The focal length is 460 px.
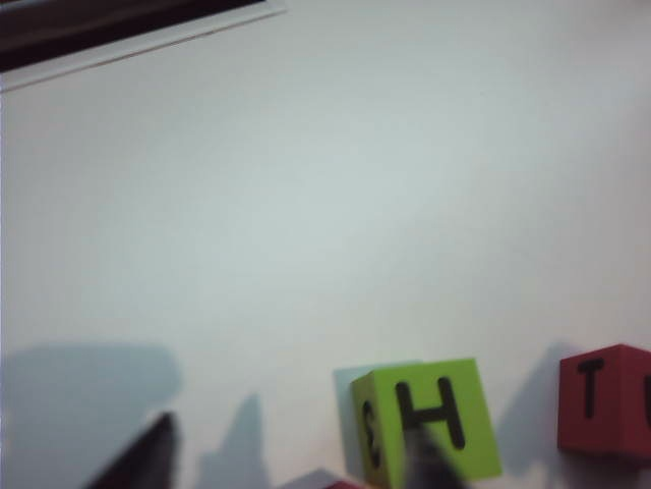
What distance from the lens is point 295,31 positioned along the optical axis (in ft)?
1.10

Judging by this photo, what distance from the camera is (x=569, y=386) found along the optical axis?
258 millimetres

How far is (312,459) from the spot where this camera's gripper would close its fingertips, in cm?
15.3

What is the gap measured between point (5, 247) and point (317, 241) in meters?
0.17

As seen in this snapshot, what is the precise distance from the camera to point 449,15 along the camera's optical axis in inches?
14.54

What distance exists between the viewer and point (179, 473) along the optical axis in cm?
22.0

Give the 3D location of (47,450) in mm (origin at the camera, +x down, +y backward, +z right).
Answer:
(95, -215, -133)

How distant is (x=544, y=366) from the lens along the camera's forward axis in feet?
0.89

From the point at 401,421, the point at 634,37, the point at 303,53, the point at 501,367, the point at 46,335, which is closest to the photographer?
the point at 401,421

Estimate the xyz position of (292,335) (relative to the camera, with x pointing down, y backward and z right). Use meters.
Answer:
(0.049, -0.253, -0.023)

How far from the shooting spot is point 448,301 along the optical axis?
0.904 ft

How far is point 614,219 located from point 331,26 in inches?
9.59

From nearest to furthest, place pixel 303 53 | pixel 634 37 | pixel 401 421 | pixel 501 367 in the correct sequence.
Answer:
1. pixel 401 421
2. pixel 501 367
3. pixel 303 53
4. pixel 634 37

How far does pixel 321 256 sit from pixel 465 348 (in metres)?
0.10

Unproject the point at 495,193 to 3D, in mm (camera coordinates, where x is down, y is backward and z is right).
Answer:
(-35, -311, 109)

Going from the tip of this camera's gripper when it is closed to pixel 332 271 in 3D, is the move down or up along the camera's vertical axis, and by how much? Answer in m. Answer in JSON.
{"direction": "up", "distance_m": 0.023}

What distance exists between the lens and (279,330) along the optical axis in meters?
0.25

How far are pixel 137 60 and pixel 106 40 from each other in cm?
2.6

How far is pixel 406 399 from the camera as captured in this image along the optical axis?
0.20 metres

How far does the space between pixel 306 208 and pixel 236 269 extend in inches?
2.25

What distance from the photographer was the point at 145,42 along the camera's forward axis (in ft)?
1.01

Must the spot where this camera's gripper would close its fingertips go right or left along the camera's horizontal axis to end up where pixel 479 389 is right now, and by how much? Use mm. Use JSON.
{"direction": "right", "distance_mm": 74}

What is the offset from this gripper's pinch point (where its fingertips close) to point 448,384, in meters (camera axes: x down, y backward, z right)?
(0.023, -0.110, 0.060)

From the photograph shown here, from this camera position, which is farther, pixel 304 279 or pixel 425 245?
pixel 425 245

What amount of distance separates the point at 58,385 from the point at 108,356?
0.03m

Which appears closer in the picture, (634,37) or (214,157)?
(214,157)

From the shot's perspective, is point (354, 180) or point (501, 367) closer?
point (501, 367)
